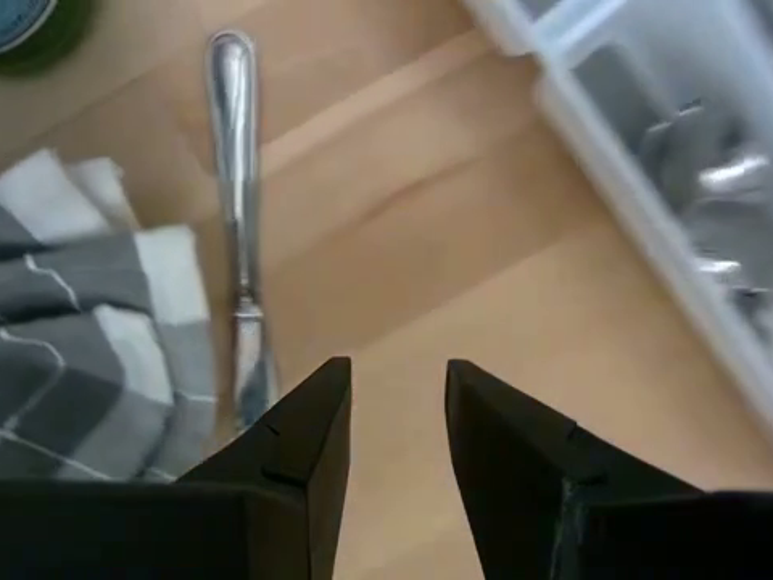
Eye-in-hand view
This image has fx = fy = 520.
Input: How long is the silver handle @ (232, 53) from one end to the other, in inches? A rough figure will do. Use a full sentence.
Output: In real life, the silver handle @ (232, 53) is about 4 inches long.
